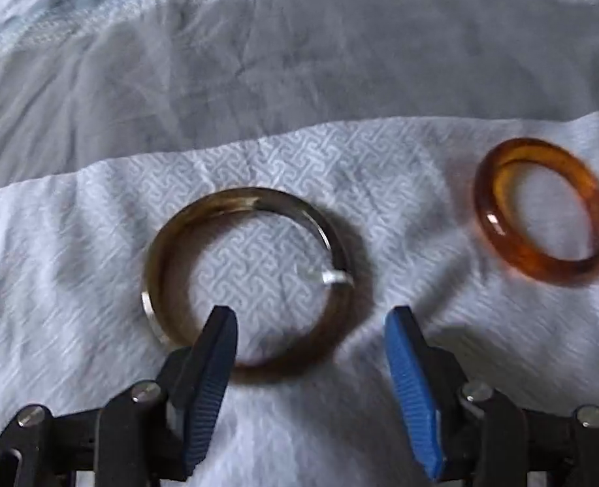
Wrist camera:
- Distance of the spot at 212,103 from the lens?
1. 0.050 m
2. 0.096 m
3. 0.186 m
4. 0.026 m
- 3
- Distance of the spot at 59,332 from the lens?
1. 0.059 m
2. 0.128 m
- 2
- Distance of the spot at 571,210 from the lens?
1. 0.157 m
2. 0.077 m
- 1
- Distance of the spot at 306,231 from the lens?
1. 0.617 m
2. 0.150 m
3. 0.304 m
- 2
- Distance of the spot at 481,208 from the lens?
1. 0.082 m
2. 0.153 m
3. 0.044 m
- 2
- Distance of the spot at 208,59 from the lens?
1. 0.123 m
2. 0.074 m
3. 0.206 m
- 3
